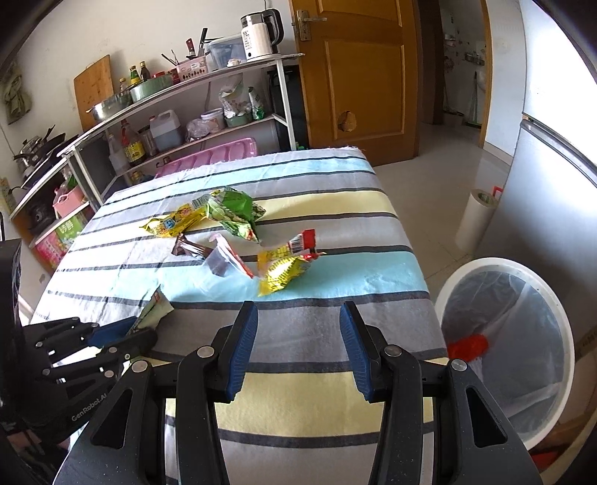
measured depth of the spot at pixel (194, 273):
21.2 cm.
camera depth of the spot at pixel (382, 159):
131.9 cm.
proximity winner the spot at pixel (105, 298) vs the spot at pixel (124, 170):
The spot at pixel (105, 298).
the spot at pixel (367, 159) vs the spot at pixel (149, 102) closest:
The spot at pixel (149, 102).
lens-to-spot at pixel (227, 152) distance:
96.4 cm.
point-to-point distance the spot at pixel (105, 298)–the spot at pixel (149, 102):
95.6 cm.
